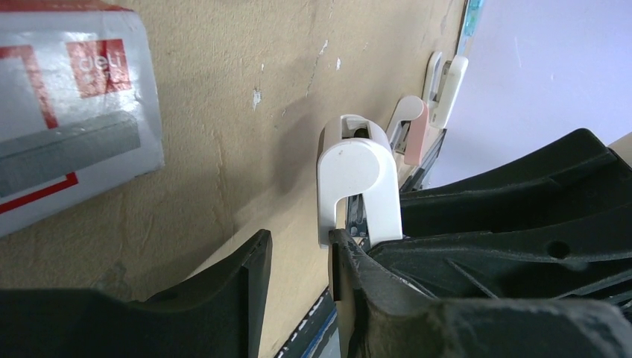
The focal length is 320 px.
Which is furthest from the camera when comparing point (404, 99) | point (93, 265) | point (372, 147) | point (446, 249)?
point (404, 99)

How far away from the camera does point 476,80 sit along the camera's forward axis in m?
0.69

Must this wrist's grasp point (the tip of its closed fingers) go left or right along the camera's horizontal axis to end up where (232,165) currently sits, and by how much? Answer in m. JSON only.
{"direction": "left", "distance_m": 0.028}

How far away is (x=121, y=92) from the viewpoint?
0.216ft

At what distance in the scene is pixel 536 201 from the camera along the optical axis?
6.71 inches

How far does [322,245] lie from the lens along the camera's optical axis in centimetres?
15.0

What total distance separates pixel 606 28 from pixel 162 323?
0.78 metres

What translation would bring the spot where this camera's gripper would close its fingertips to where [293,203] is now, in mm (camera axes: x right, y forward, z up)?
(-9, 47, 12)

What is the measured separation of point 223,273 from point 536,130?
2.508ft

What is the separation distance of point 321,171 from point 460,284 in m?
0.10

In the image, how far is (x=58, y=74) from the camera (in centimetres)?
5.5

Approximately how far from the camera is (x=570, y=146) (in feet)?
0.53

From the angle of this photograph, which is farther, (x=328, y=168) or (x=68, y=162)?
(x=328, y=168)

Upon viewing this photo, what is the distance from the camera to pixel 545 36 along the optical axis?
0.60 m

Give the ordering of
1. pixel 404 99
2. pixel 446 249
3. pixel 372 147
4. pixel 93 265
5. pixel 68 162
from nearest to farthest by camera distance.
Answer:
pixel 68 162
pixel 93 265
pixel 372 147
pixel 446 249
pixel 404 99

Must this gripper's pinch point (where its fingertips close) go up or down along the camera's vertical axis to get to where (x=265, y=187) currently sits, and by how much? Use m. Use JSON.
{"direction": "up", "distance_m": 0.022}

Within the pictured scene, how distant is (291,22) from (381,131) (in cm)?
5.9

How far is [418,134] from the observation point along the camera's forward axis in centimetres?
31.3

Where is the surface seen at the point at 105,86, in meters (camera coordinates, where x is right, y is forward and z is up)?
(-0.043, 0.063, 0.019)

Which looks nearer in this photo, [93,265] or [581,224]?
[93,265]

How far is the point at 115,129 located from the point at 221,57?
50mm

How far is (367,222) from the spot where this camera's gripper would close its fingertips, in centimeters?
3.0

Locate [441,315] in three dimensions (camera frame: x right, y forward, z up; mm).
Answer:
(12, 32, -13)

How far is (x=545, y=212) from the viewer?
0.17m

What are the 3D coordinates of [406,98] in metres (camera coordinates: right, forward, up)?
(0.086, 0.321, 0.084)

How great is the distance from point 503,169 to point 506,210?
2.3 centimetres
